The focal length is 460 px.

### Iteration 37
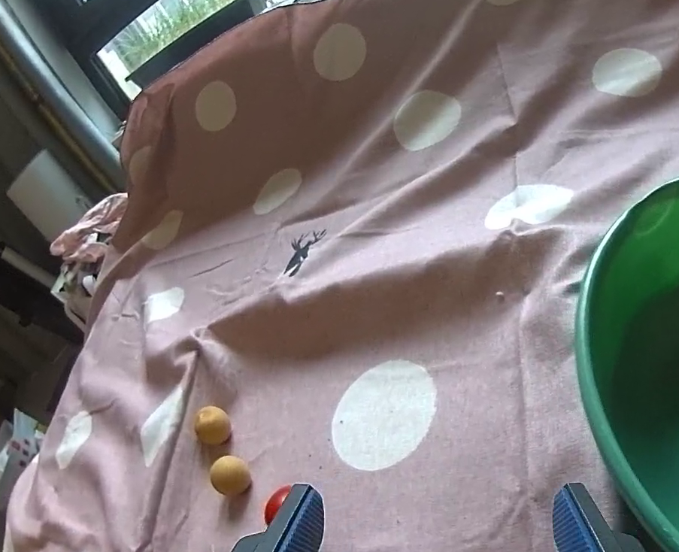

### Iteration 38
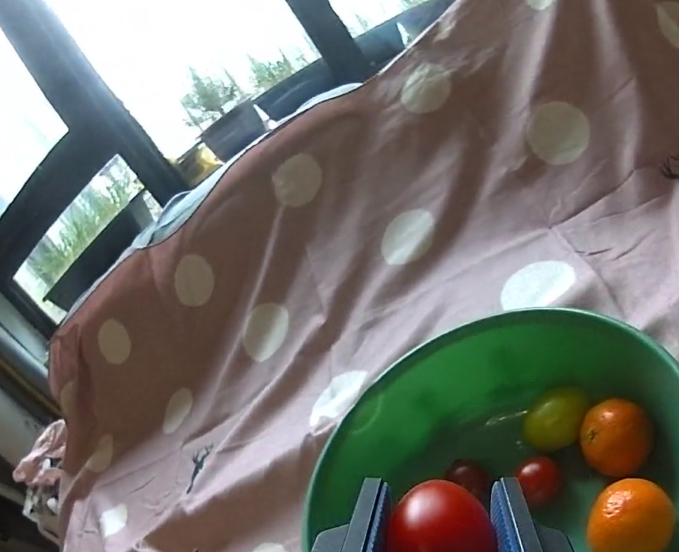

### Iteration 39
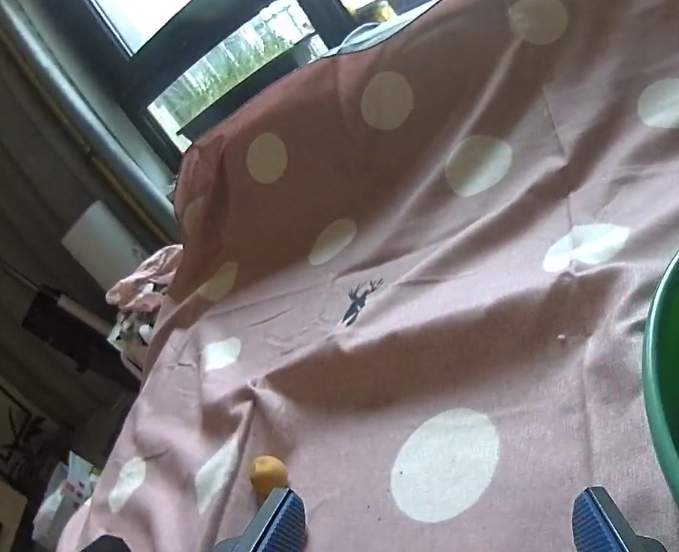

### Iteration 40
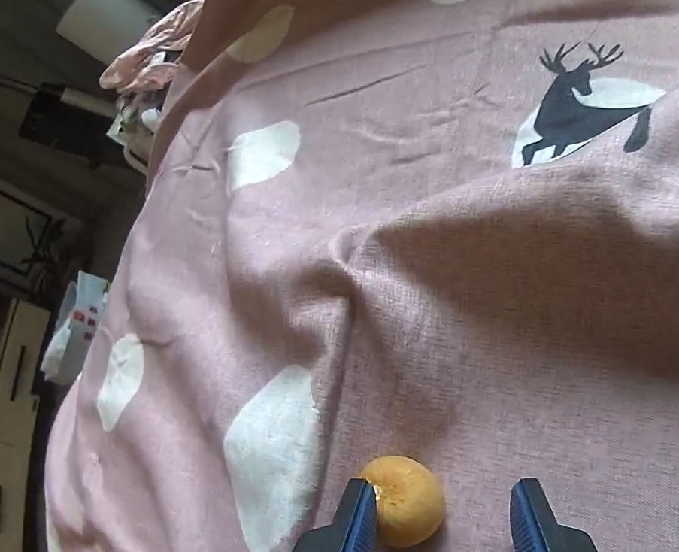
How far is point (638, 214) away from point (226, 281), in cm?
20.5cm
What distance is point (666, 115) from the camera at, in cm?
10.2cm
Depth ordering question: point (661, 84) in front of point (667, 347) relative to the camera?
No
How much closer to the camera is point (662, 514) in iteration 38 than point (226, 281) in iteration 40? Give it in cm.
10.6cm
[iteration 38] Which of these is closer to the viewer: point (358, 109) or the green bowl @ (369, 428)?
The green bowl @ (369, 428)
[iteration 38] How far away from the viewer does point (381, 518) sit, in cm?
9.5cm
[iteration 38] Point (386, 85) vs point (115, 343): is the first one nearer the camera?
Yes
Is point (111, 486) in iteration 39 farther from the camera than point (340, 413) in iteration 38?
Yes
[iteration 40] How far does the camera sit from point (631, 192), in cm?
9.8cm
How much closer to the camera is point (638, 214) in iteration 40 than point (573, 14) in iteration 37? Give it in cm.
28.0cm
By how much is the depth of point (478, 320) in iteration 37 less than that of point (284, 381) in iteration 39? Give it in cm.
9.1cm
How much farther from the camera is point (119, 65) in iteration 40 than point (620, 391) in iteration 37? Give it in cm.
33.4cm
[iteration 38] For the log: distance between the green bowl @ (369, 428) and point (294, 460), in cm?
10.7cm
